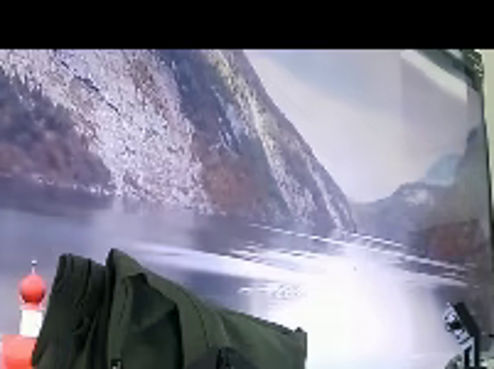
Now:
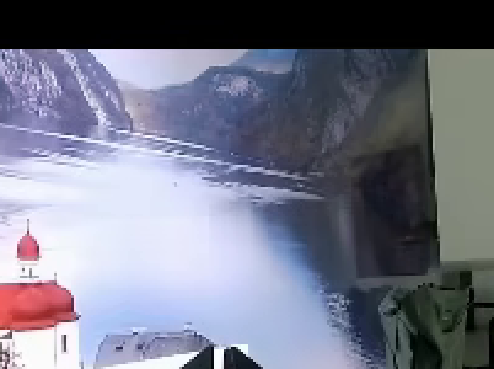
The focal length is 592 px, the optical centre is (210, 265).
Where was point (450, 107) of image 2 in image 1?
out of view
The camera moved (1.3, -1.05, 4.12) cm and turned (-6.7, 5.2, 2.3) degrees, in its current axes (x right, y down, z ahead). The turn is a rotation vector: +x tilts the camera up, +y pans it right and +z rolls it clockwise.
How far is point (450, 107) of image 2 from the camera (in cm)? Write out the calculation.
Match in image 1: out of view, so can't triangulate
Depth by eye ≈ 103.9 cm
